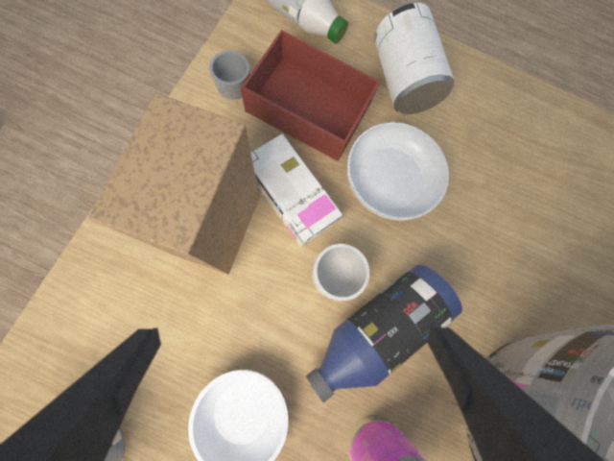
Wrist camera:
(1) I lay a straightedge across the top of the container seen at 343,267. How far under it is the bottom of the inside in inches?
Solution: Around 1.7 inches.
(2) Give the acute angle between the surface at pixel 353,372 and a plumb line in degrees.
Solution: Around 57°.
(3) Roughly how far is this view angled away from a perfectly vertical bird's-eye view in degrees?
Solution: Around 14°.
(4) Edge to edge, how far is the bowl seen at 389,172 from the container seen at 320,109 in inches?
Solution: Around 0.3 inches.
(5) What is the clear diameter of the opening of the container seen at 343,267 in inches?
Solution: Around 2.0 inches.
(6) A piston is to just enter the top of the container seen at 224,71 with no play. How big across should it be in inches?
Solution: Around 1.6 inches.
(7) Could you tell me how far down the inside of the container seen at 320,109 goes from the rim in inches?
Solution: Around 1.7 inches.
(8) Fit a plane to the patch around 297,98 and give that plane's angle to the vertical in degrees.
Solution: Around 90°.
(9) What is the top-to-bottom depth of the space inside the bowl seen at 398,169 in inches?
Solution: Around 1.1 inches.
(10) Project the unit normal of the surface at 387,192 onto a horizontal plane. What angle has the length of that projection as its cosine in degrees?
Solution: Around 90°.
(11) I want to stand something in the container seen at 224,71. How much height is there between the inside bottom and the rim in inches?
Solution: Around 1.1 inches.
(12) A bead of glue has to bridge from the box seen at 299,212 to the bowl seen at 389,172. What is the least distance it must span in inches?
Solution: Around 1.0 inches.
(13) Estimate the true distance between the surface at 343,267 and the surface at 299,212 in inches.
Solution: Around 3.3 inches.
